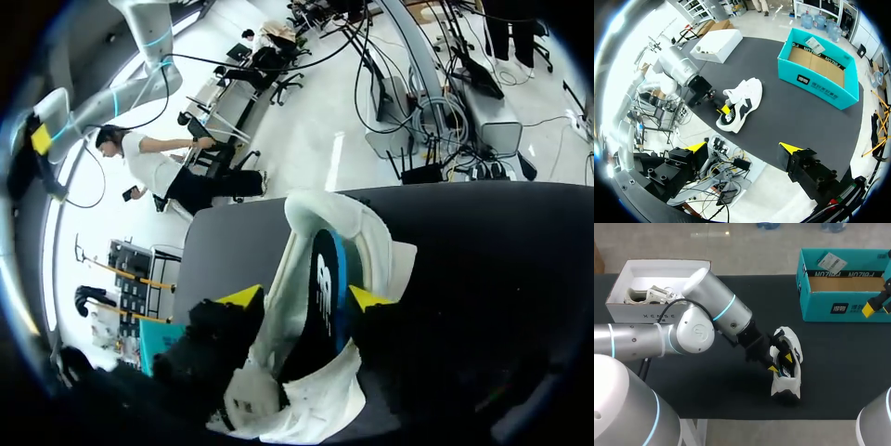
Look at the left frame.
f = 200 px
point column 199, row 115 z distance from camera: 244.7 cm.
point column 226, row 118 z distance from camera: 297.2 cm.
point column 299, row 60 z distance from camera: 285.9 cm.
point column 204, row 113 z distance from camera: 236.1 cm.
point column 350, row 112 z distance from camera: 144.8 cm.
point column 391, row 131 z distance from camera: 70.6 cm.
